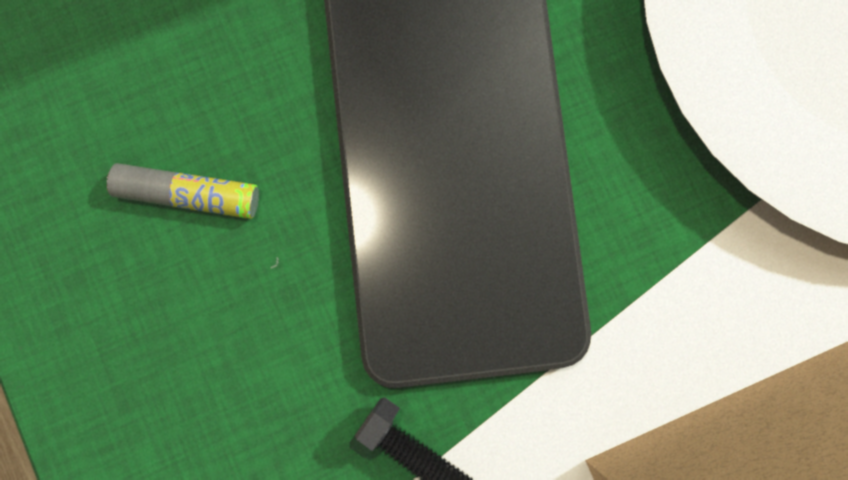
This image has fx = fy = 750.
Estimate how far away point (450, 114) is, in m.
0.23
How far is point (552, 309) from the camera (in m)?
0.23
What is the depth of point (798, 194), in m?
0.22
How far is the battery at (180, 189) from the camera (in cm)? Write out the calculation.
True size ≈ 4.5 cm
Opposite edges: (107, 178), (257, 202)
Size in the image = √((257 − 107)² + (202 − 178)²) = 152 px
Distance from the camera = focal length × true size ÷ size in the image = 750 × 4.5 ÷ 152 = 22.2 cm
